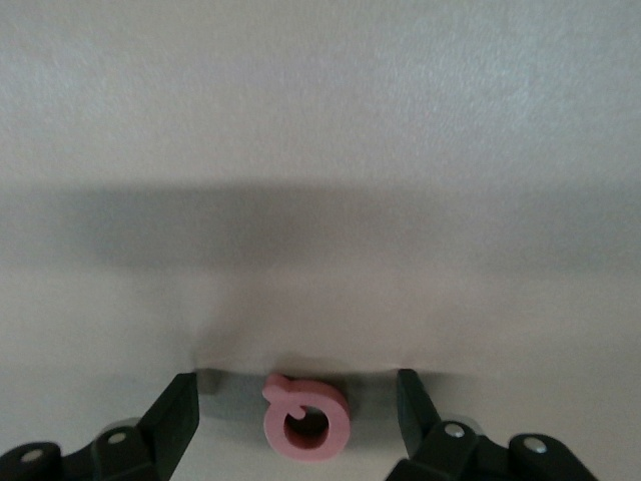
Q1. what depth is the spot at pixel [231, 289] at
A1. 0.141 m

Q2. Compared with the spot at pixel [574, 81], is the spot at pixel [288, 444] closer to the camera?
A2. no

Q3. Tell me the distance between the camera and the spot at pixel [237, 291].
A3. 0.141 m

Q4. What's the distance to the spot at pixel [329, 142] from the camera position?
A4. 0.128 m

